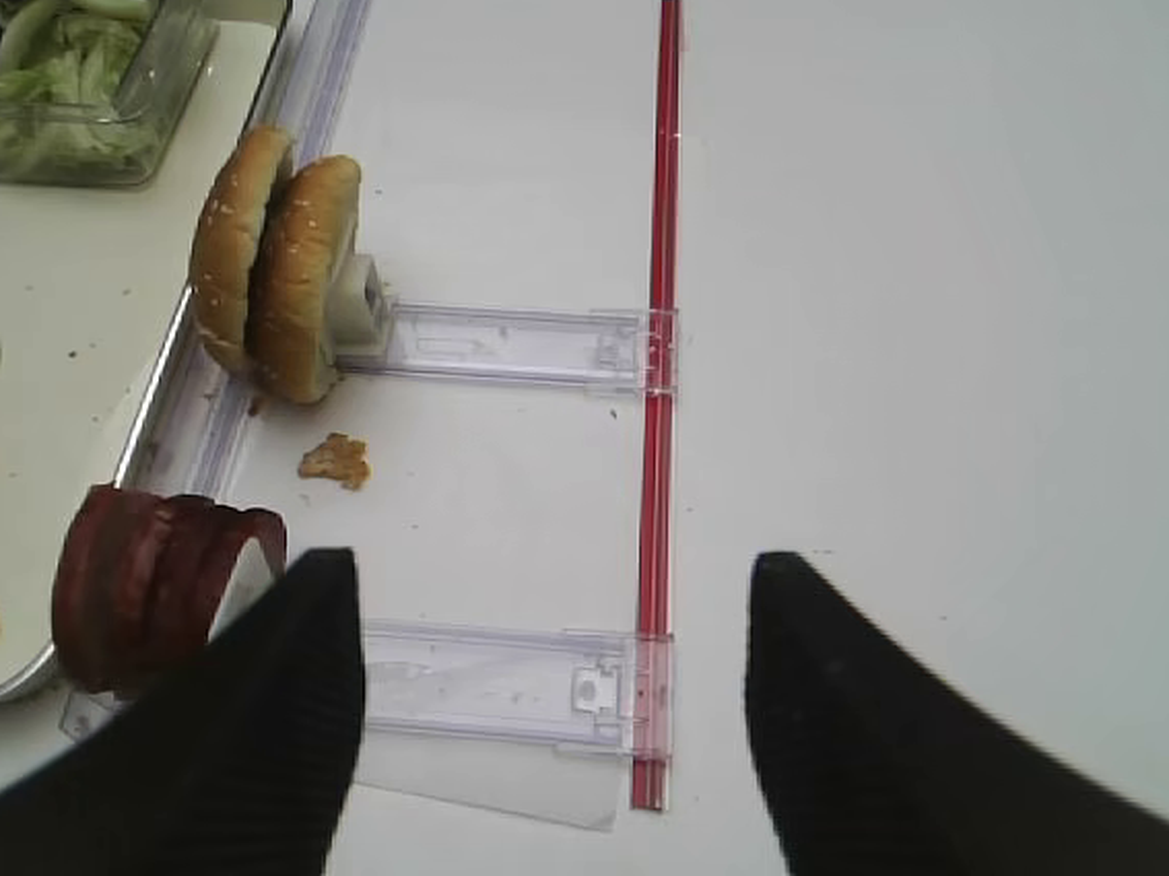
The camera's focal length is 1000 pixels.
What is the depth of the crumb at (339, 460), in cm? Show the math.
Real span ≈ 2.6 cm
Endpoints: (305, 451), (371, 468)
Apparent span = √((371 - 305)² + (468 - 451)²) = 68 px
Depth = focal length × real span / apparent span = 1000 × 2.6 / 68 = 38.2 cm
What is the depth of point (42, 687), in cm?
32.6
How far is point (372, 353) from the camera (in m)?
0.392
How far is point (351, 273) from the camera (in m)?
0.365
